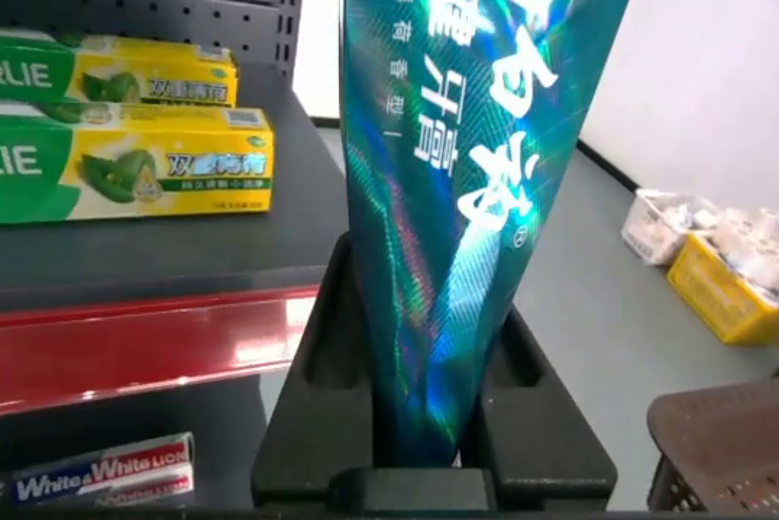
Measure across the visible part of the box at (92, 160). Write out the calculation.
Physical size ≈ 5.4 cm
Endpoints: (92, 103), (92, 217)
Size in pixels = 217 - 103 = 114 px
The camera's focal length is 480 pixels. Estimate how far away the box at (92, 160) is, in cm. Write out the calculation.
Depth = focal length * physical size / size in pixels = 480 * 5.4 / 114 = 22.7 cm
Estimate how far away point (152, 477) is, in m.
0.513
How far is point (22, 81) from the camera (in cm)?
27.5
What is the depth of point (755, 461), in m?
0.314
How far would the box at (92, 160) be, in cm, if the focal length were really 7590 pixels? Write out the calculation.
Depth = focal length * physical size / size in pixels = 7590 * 5.4 / 114 = 359.5 cm
